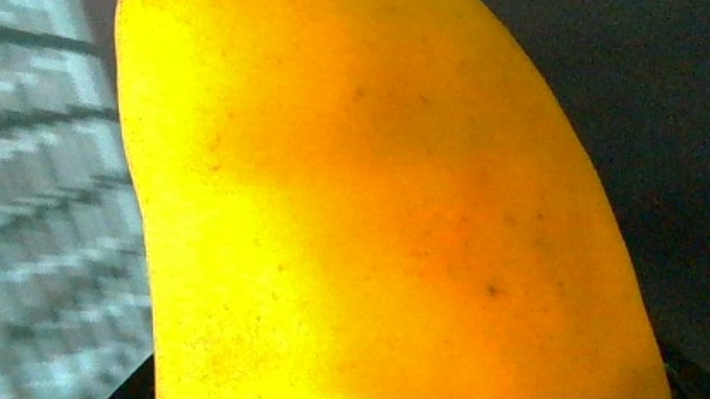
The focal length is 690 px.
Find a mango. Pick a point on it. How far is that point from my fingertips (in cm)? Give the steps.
Where the fingertips would meet: pixel (398, 340), depth ~ 10.0 cm
Mango: pixel (415, 398), depth ~ 6.3 cm
Ahead = object depth - fingertip depth = 6.3 - 10.0 = -3.7 cm
Right of the fingertips ~ -0.1 cm
Down from the fingertips ~ -0.3 cm
Straight-line distance = sqrt(ahead**2 + right**2 + down**2) = sqrt((-3.7)**2 + (-0.1)**2 + (-0.3)**2) = 3.7 cm
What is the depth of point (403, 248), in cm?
6.5
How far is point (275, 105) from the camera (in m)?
0.067
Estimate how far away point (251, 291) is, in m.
0.066
